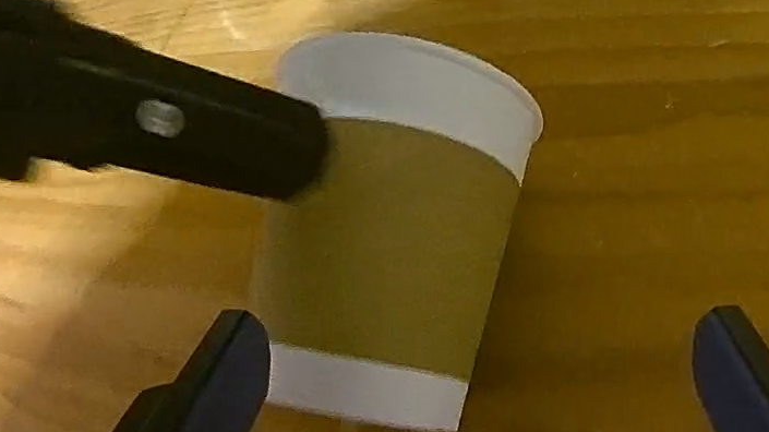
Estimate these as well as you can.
how long the brown-sleeved paper cup @ [373, 271] in real life
(Unit: centimeters) Leave out the unit. 8.2
Is the breadth of the brown-sleeved paper cup @ [373, 271] smaller than 2 cm? no
depth from camera for the brown-sleeved paper cup @ [373, 271]
(Unit: centimeters) Leave out the unit. 13.7
